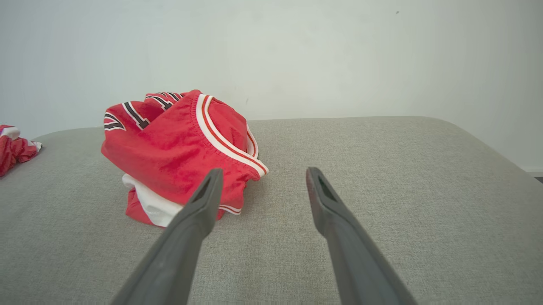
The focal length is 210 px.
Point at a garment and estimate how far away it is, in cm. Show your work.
Pixel: (178, 134)
Edge pixels: (117, 166), (257, 145)
Apparent span = √((257 - 117)² + (166 - 145)²) = 142 px
Physical span ≈ 16.0 cm
Distance from the camera = focal length · physical span / apparent span = 210 · 16.0 / 142 = 23.7 cm
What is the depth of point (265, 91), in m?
0.599
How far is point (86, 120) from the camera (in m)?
0.694
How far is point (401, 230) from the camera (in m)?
0.211
